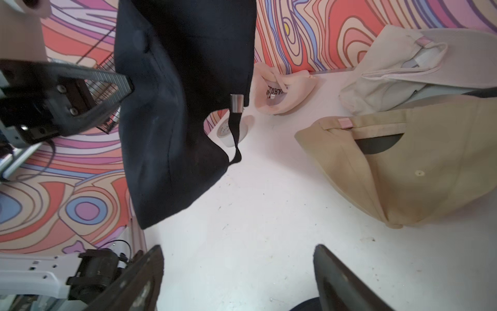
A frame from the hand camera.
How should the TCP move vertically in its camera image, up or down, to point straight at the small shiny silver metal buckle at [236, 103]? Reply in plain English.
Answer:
Up in the wrist-cam view.
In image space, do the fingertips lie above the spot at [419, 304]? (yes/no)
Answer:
Yes.
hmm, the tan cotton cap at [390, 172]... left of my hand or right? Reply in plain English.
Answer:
From what I can see, right.
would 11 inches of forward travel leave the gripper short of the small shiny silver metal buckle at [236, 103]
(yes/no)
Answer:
No.
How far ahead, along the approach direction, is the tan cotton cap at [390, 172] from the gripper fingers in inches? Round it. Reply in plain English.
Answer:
About 6 inches along the axis.
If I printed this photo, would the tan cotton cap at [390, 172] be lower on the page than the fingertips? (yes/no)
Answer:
No.
